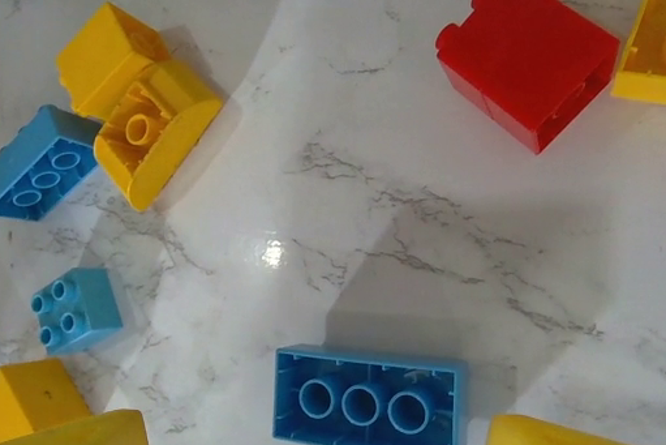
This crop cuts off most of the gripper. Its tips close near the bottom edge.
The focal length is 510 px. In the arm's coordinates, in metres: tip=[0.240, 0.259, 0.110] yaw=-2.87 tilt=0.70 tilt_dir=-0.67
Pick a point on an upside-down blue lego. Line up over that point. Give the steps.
Upside-down blue lego: pixel (370, 407)
Where the gripper would land: (428, 381)
Error right in the picture ≈ -0.020 m
Error up in the picture ≈ -0.010 m
Picture right, in the arm's axes = (cos(yaw), sin(yaw)) = (cos(-2.87), sin(-2.87)) = (-0.963, -0.268)
Picture up, in the arm's axes = (-sin(yaw), cos(yaw)) = (0.268, -0.963)
Move = error right × picture right + error up × picture up = -0.020 × (-0.963, -0.268) + (-0.010) × (0.268, -0.963) = (0.017, 0.015) m
New position = tip + move = (0.240, 0.259) + (0.017, 0.015) = (0.257, 0.274) m
Length of the move = √(0.017² + 0.015²) = 0.023 m
Lined up already (within 0.02 m)? 0.023 ≥ 0.02, so no
